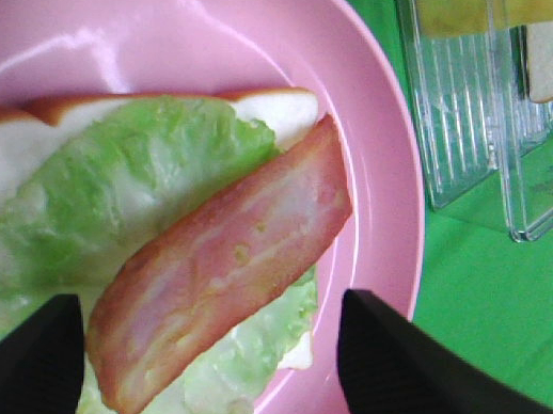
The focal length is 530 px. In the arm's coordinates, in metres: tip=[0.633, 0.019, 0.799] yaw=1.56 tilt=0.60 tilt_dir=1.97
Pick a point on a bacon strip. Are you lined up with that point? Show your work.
Bacon strip: at (228, 257)
Where the gripper would land if it went straight down: (151, 292)
Gap right in the image ~ 0.028 m
Gap up in the image ~ 0.005 m
Image right, in the arm's axes = (cos(yaw), sin(yaw)) = (cos(1.56), sin(1.56)) = (0.011, 1.000)
Image up, in the arm's axes = (-sin(yaw), cos(yaw)) = (-1.000, 0.011)
Move = gap right * image right + gap up * image up = 0.028 * (0.011, 1.000) + 0.005 * (-1.000, 0.011) = (-0.005, 0.028) m
Target = tip + move = (0.633, 0.019) + (-0.005, 0.028) = (0.628, 0.047) m
Distance to move = sqrt((-0.005)**2 + 0.028**2) = 0.028 m
Lined up (within 0.02 m)? 0.028 >= 0.02, so no
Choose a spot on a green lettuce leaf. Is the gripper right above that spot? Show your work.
Green lettuce leaf: at (148, 163)
Where the gripper would land if it went straight down: (151, 292)
Gap right in the image ~ 0.004 m
Gap up in the image ~ 0.034 m
Image right, in the arm's axes = (cos(yaw), sin(yaw)) = (cos(1.56), sin(1.56)) = (0.011, 1.000)
Image up, in the arm's axes = (-sin(yaw), cos(yaw)) = (-1.000, 0.011)
Move = gap right * image right + gap up * image up = 0.004 * (0.011, 1.000) + 0.034 * (-1.000, 0.011) = (-0.034, 0.004) m
Target = tip + move = (0.633, 0.019) + (-0.034, 0.004) = (0.599, 0.023) m
Distance to move = sqrt((-0.034)**2 + 0.004**2) = 0.034 m
Lined up (within 0.02 m)? 0.034 >= 0.02, so no
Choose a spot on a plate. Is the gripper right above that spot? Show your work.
Plate: at (36, 27)
Where the gripper would land if it went straight down: (151, 292)
Gap right in the image ~ -0.022 m
Gap up in the image ~ 0.071 m
Image right, in the arm's axes = (cos(yaw), sin(yaw)) = (cos(1.56), sin(1.56)) = (0.011, 1.000)
Image up, in the arm's axes = (-sin(yaw), cos(yaw)) = (-1.000, 0.011)
Move = gap right * image right + gap up * image up = -0.022 * (0.011, 1.000) + 0.071 * (-1.000, 0.011) = (-0.071, -0.021) m
Target = tip + move = (0.633, 0.019) + (-0.071, -0.021) = (0.562, -0.002) m
Distance to move = sqrt((-0.071)**2 + (-0.021)**2) = 0.074 m
Lined up (within 0.02 m)? 0.074 >= 0.02, so no
